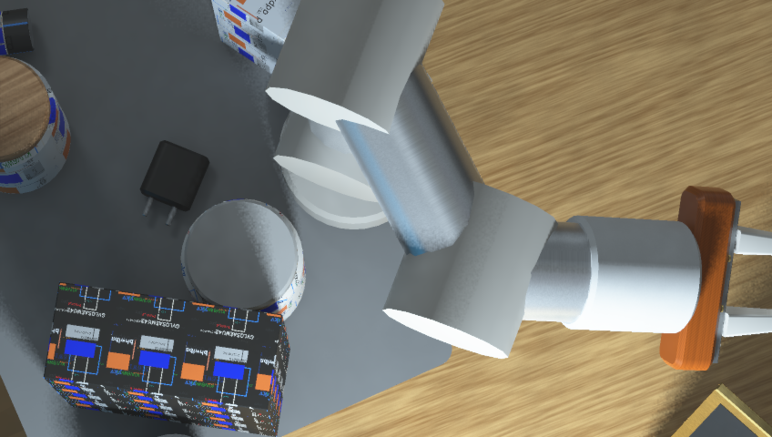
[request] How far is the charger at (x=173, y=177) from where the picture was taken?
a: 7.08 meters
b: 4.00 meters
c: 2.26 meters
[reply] c
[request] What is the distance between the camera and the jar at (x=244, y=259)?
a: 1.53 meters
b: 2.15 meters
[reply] b
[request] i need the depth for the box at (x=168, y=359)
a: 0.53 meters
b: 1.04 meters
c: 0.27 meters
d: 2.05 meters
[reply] d
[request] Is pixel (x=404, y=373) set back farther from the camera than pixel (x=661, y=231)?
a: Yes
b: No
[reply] a
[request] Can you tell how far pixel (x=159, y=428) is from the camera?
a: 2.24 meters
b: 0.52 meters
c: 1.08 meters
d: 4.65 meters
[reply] a
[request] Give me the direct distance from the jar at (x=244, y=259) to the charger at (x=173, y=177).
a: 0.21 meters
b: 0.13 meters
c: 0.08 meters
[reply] b
